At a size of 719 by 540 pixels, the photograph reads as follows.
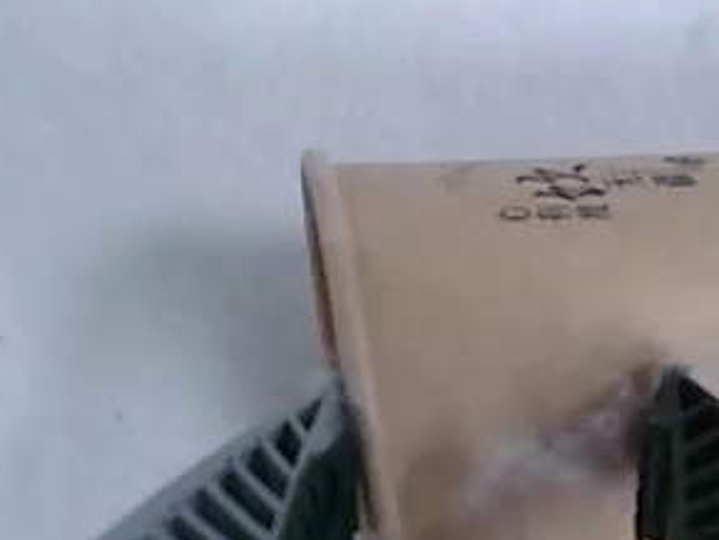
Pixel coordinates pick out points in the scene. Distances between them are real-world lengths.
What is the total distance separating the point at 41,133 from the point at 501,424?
8.5cm

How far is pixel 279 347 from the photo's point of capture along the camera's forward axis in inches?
6.84

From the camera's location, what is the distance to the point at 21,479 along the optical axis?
6.71 inches

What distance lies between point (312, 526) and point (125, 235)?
7.0 cm

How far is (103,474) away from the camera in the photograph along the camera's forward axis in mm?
170

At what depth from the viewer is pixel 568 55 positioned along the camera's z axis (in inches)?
6.72

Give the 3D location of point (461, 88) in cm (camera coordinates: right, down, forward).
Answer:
(1.6, -2.8, 17.1)

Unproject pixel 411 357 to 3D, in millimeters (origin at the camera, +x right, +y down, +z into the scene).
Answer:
(6, 10, 125)

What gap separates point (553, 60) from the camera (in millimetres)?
171

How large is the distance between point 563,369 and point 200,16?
7.9cm

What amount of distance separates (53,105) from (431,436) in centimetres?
8.2

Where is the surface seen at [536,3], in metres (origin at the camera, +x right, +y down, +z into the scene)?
(0.027, -0.040, 0.168)

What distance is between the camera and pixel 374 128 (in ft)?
0.565

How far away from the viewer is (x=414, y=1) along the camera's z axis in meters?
0.168

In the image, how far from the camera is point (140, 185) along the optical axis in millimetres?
169

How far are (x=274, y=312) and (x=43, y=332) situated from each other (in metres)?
0.034

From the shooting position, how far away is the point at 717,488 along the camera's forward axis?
0.347 feet
